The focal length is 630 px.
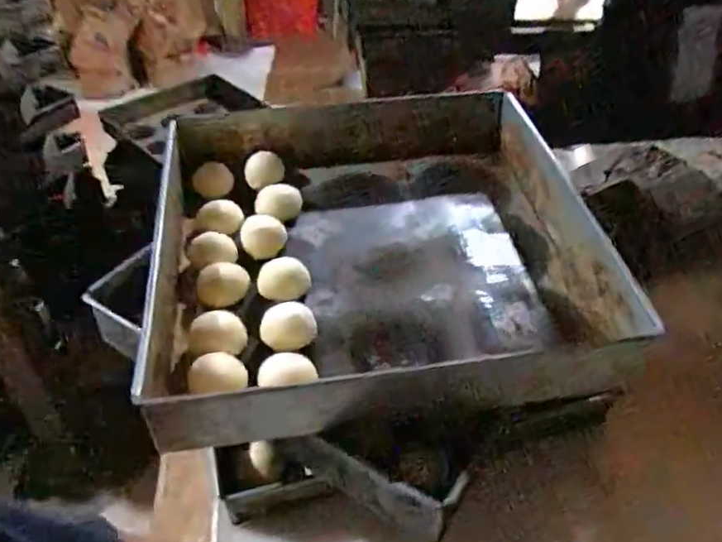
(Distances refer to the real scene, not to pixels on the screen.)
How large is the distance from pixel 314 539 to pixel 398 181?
414 millimetres

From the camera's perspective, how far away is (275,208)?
0.699m

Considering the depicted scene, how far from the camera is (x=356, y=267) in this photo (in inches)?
26.18

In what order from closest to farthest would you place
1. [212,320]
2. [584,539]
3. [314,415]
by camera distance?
1. [314,415]
2. [212,320]
3. [584,539]

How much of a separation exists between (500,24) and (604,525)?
1371 mm

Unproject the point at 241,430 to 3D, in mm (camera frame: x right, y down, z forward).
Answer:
(-90, 121, 482)

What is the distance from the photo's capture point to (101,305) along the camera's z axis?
62.0 cm

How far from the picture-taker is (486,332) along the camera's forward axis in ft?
1.938

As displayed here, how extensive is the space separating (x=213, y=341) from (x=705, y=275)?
0.622m

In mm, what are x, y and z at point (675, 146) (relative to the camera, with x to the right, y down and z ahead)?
(546, -217, 1090)

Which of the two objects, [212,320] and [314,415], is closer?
[314,415]

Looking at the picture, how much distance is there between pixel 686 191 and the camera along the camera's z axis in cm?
87.9

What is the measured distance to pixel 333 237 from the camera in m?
0.697

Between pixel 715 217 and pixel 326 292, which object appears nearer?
pixel 326 292

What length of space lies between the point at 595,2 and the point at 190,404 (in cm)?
163.6

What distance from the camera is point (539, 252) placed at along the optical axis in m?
0.662

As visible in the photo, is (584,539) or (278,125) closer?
(584,539)

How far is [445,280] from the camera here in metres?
0.640

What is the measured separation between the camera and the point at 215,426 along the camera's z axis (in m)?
0.472

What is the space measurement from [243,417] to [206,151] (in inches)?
18.18

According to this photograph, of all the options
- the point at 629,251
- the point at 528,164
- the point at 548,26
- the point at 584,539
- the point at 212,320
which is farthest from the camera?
the point at 548,26

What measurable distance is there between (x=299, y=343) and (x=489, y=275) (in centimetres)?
20.4

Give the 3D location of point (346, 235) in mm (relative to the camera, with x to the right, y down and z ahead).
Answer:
(-16, -39, 701)
